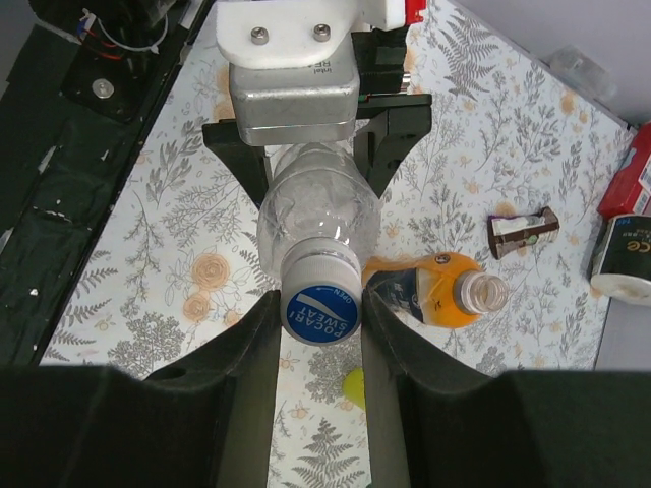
Can you estimate how far the surface at (23, 41) is from the surface at (332, 230)? -> ~16.4 in
What's the spatial distance between the surface at (179, 277) and the surface at (420, 45)? -> ~17.0 in
Relative to the camera, is the surface at (466, 413) farther off than the surface at (332, 230)? -> no
Which one is more in the foreground, the surface at (420, 45) or the surface at (179, 277)? -> the surface at (179, 277)
Looking at this photo, what's the depth of the surface at (199, 184)? -> ~17.0 in
How far is the surface at (199, 184) located from the surface at (322, 239)? -> ~12.5 in
Determine whether the surface at (322, 239) is positioned at a distance of less than 4.4 in from the camera. -> no
Is the surface at (23, 41) more distant from the camera than 30 in? -> no
